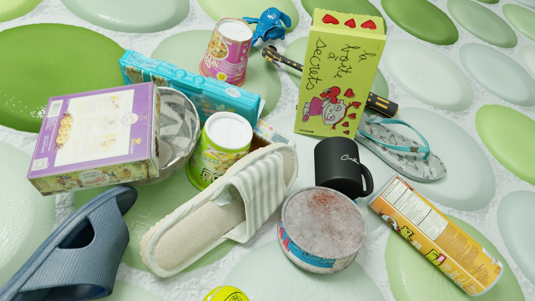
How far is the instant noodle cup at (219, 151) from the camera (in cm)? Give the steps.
Opposite edges: (235, 113), (200, 190)
Actual size ~ 13.1 cm
Apparent size = sqrt((235 - 200)**2 + (190 - 113)**2) = 85 px
Focal length ~ 380 px
Depth = focal length * actual size / apparent size = 380 * 13.1 / 85 = 58.6 cm
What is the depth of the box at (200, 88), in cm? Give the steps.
Opposite edges: (119, 63), (261, 113)
Actual size ~ 25.9 cm
Apparent size = sqrt((261 - 119)**2 + (113 - 63)**2) = 151 px
Depth = focal length * actual size / apparent size = 380 * 25.9 / 151 = 65.2 cm
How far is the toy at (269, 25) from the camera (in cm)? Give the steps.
Opposite edges: (252, 35), (291, 24)
Actual size ~ 8.9 cm
Apparent size = sqrt((291 - 252)**2 + (35 - 24)**2) = 41 px
Depth = focal length * actual size / apparent size = 380 * 8.9 / 41 = 82.5 cm
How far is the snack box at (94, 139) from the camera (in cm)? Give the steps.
Opposite edges: (33, 152), (158, 152)
Actual size ~ 16.3 cm
Apparent size = 158 - 33 = 125 px
Depth = focal length * actual size / apparent size = 380 * 16.3 / 125 = 49.6 cm
